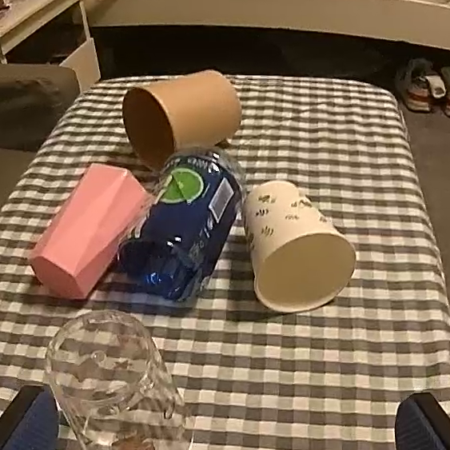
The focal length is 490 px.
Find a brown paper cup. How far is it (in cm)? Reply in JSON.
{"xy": [195, 112], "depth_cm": 42.7}
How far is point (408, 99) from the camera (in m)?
1.472
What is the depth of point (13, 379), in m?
0.320
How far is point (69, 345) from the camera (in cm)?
23.0
